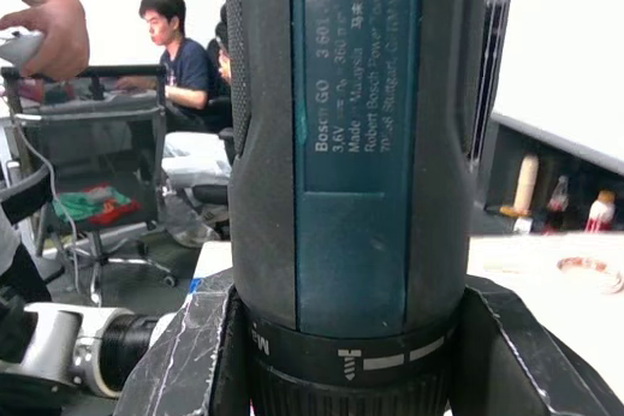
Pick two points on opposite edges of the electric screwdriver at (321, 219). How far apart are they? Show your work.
Real size ≈ 3.5 cm
Edges: (231, 219), (468, 219)
Apparent size = 468 - 231 = 237 px
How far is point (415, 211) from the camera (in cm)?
6.3
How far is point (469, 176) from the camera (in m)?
0.07
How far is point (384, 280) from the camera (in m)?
0.07
